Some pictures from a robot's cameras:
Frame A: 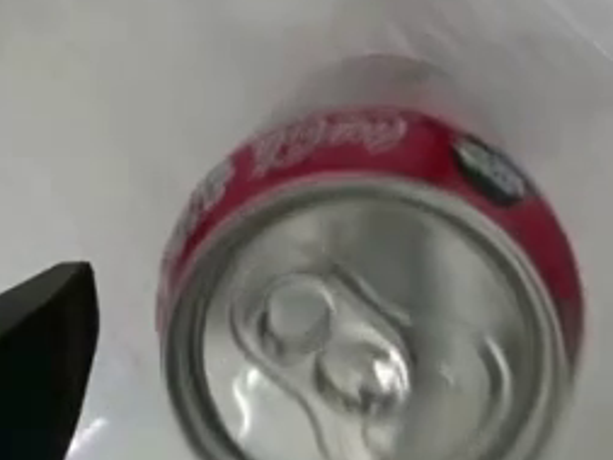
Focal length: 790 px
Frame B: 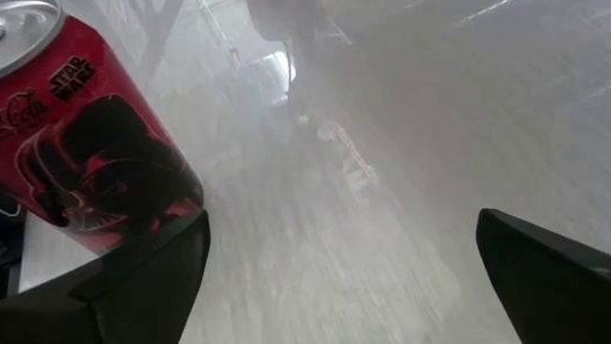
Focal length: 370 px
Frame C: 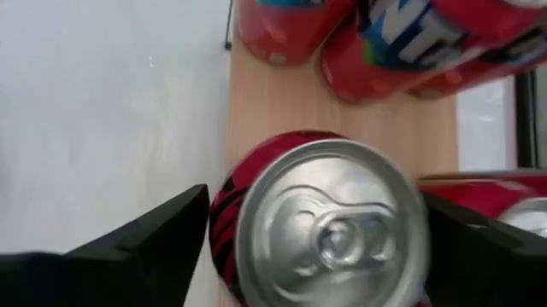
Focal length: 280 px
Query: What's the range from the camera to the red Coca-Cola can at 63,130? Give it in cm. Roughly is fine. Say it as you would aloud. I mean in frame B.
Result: Twelve centimetres
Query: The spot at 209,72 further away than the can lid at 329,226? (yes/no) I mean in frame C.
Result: Yes
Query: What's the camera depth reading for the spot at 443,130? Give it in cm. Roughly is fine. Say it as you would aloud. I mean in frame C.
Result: Twenty-three centimetres
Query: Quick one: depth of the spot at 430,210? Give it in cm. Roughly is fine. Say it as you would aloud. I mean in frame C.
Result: Eight centimetres
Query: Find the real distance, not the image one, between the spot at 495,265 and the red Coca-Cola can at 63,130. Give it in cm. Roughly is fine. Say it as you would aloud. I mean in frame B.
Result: Fourteen centimetres
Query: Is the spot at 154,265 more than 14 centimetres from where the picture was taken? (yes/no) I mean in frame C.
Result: No
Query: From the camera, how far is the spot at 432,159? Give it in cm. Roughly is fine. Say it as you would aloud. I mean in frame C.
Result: Twenty-two centimetres
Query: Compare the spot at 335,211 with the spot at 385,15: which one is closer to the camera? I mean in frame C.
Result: The spot at 335,211
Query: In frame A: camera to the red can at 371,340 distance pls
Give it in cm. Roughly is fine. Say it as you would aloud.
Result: Eleven centimetres
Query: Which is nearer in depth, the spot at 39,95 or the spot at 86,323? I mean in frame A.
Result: The spot at 86,323
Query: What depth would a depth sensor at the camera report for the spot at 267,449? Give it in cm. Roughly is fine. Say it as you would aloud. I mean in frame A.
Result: Twelve centimetres
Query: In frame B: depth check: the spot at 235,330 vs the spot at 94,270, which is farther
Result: The spot at 235,330
